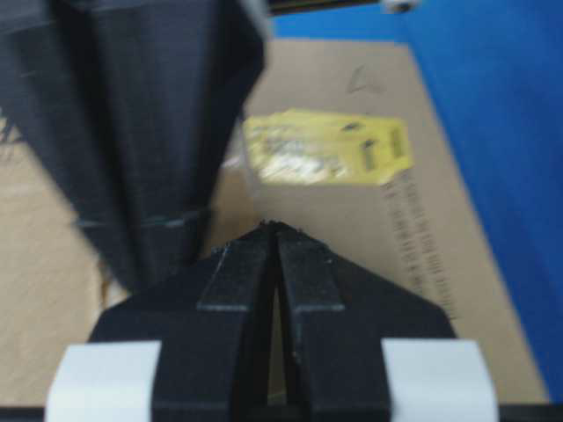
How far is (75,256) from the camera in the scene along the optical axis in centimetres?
18.0

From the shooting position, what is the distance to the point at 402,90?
0.778 ft

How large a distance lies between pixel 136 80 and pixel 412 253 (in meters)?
0.120

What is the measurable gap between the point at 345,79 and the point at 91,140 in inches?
5.68

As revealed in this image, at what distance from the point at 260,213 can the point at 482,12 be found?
335 millimetres

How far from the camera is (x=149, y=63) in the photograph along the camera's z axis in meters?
0.102

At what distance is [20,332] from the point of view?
0.545ft

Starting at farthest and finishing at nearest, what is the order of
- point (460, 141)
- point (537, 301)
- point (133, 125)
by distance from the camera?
1. point (460, 141)
2. point (537, 301)
3. point (133, 125)

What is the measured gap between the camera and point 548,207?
13.38 inches

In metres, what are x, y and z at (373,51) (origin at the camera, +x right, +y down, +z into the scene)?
(0.041, -0.073, 0.249)

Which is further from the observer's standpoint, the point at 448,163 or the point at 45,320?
the point at 448,163

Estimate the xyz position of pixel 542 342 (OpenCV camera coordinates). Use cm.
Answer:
(13.5, 6.3, 29.1)

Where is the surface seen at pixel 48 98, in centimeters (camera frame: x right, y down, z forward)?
(-4.3, -2.3, 10.8)

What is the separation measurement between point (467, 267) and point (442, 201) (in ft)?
0.089

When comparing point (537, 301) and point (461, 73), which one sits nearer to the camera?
point (537, 301)

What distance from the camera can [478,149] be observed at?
1.186 feet

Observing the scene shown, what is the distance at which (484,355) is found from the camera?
0.577ft

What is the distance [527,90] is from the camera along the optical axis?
1.296 ft

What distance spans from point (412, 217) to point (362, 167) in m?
0.026

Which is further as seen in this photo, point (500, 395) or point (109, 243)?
point (500, 395)

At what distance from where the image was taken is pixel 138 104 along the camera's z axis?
107 mm

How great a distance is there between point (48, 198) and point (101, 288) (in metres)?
0.041

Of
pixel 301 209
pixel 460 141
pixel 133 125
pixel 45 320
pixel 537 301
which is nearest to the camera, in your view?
pixel 133 125
